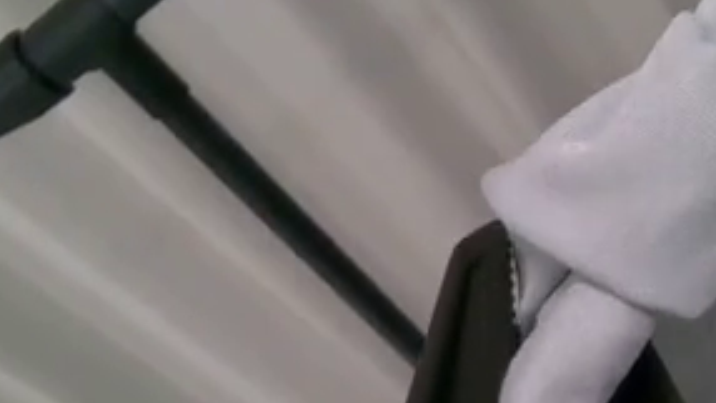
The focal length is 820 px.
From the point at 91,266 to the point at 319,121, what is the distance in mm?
372

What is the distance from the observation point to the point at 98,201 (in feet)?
3.63

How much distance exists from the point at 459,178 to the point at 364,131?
6.41 inches

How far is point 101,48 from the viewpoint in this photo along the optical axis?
39.0 cm

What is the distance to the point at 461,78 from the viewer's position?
111.0 cm

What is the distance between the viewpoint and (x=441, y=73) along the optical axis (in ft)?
3.62

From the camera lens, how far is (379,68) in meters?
1.09

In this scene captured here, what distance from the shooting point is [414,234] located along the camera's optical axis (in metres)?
1.23

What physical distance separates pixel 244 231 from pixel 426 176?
0.888 ft

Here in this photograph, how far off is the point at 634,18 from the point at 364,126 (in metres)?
0.40

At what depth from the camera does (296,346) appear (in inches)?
50.69

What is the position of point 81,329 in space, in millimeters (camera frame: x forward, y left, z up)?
(1204, 394, -187)

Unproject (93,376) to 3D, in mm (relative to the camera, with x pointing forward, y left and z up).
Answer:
(1247, 392, -266)

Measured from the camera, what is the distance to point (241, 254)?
1186 millimetres

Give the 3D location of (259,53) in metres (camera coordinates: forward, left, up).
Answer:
(1.055, 0.119, 0.182)

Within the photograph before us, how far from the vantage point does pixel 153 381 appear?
50.17 inches

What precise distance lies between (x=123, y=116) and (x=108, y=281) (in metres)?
0.25
